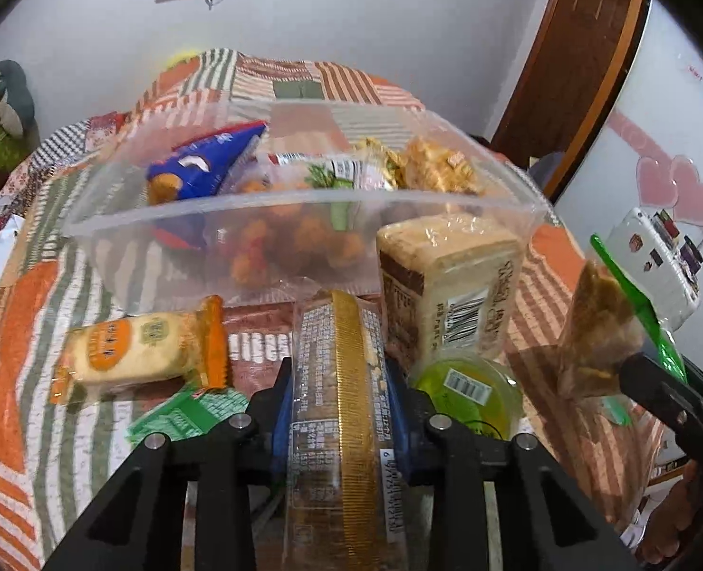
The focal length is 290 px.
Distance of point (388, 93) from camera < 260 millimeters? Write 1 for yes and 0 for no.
0
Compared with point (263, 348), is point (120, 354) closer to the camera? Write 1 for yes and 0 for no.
1
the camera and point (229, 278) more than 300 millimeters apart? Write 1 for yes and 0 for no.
0
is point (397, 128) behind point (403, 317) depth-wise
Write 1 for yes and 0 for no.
1
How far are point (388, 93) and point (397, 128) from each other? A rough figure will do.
422 millimeters or so.
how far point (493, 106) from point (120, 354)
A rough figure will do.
Around 2480 millimeters, point to point.
